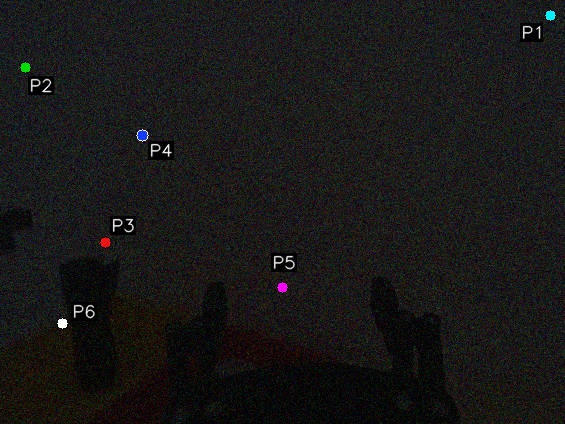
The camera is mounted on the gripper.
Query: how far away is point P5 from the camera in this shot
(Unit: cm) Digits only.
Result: 47.9
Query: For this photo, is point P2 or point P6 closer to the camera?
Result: point P6
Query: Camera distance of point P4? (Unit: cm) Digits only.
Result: 51.9
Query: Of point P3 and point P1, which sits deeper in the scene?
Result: point P3
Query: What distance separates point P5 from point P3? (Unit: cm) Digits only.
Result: 33.9
